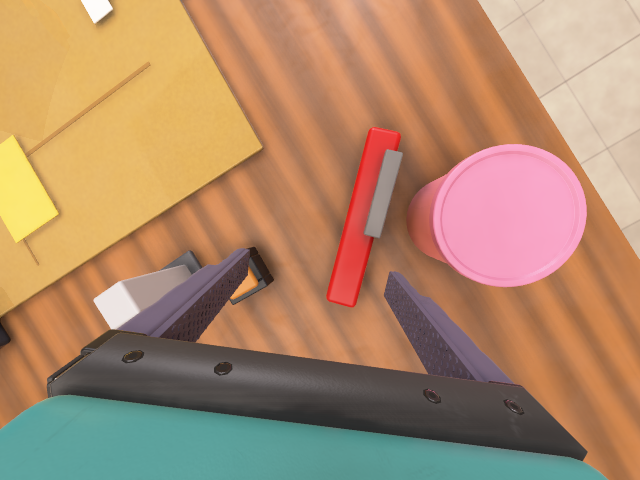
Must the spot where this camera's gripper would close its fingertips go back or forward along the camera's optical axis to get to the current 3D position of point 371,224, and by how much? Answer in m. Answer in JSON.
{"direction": "forward", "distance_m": 0.039}

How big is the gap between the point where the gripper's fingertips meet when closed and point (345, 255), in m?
0.064

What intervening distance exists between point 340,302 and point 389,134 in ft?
0.621

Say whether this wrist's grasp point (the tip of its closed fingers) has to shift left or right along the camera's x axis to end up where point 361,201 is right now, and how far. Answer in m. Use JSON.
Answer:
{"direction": "right", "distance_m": 0.046}

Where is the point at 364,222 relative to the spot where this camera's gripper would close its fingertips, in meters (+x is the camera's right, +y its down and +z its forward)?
(0.050, -0.048, 0.051)

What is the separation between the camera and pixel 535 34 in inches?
35.22

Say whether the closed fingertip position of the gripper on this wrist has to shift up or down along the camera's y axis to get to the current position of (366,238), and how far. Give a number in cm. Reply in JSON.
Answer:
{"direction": "up", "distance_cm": 3.1}

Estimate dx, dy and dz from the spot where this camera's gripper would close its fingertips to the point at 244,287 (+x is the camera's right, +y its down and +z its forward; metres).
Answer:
(-0.083, 0.024, 0.058)

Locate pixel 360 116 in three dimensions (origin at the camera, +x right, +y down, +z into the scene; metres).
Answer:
(0.047, -0.143, 0.273)

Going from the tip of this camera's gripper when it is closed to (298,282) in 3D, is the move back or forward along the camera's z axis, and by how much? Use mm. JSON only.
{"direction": "forward", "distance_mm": 88}

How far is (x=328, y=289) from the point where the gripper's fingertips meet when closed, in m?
0.070

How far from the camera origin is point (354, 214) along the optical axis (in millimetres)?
258

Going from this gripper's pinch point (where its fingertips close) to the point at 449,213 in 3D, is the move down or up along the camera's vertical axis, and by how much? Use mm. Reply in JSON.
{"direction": "up", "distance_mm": 49}

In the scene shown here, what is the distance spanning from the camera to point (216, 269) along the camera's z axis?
149 millimetres

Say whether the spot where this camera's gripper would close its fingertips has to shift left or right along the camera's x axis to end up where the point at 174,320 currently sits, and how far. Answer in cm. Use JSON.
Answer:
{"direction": "left", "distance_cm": 5.9}

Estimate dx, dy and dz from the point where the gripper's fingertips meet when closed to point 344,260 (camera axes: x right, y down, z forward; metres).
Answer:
(0.029, -0.006, 0.056)

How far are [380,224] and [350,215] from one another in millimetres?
34

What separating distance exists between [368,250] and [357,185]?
0.072m

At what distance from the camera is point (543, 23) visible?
889mm

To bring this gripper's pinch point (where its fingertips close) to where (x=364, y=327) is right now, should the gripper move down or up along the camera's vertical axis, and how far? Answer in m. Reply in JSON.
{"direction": "down", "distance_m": 0.079}
